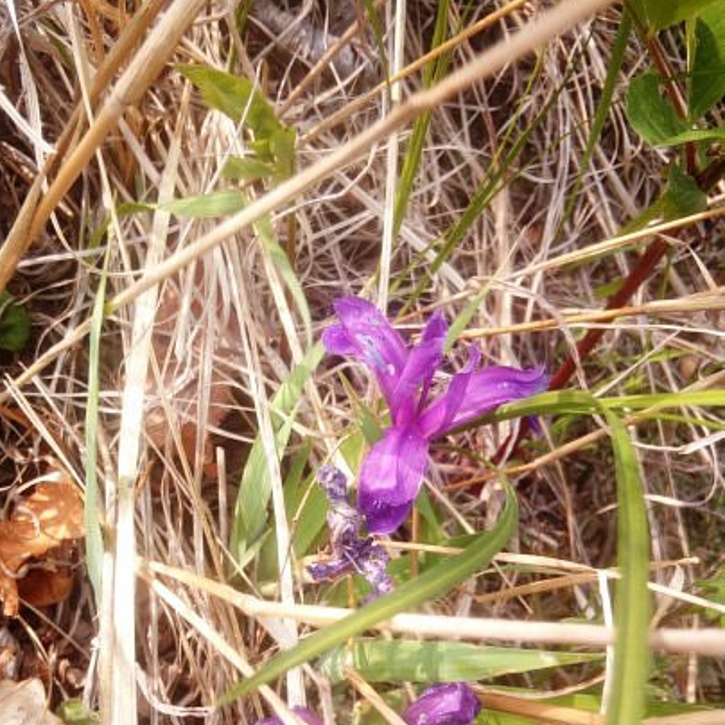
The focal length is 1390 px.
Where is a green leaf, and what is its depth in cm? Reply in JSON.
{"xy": [92, 435], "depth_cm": 31.1}
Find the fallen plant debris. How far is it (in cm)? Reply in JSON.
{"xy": [34, 542], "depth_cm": 35.0}
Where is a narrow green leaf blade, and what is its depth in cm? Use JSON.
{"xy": [390, 603], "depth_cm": 24.6}
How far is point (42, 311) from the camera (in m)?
0.375
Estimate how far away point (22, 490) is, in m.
0.362
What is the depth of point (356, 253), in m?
0.399
